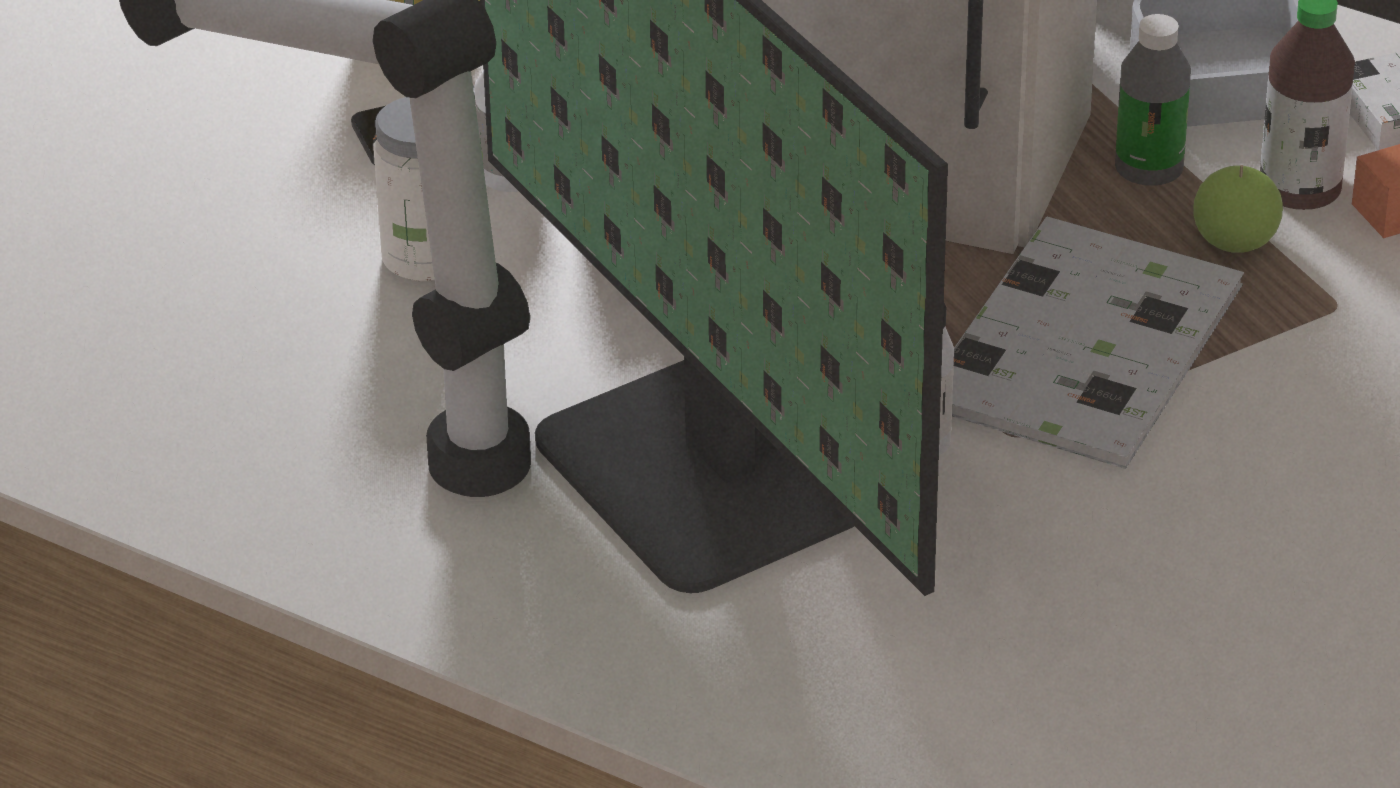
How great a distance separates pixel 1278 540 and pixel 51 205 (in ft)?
3.310

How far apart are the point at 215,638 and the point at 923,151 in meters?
1.490

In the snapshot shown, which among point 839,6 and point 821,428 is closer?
point 821,428

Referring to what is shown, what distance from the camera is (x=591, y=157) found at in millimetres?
3120

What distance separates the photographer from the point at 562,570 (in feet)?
10.138

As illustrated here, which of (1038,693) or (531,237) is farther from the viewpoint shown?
(531,237)

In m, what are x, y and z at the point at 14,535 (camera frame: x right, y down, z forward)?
(-0.649, 0.134, 4.123)

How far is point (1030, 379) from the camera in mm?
3227

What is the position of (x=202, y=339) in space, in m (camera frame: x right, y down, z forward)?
(-0.377, -0.041, 3.294)

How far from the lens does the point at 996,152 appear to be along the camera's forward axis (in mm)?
3301

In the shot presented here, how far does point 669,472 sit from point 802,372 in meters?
0.239

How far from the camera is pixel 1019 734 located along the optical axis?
2.958 meters

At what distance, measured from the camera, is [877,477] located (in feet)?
9.531

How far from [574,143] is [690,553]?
30.9 cm

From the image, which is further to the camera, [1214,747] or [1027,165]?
[1027,165]

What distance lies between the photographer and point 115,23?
142.33 inches

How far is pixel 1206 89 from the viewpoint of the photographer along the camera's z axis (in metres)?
3.467
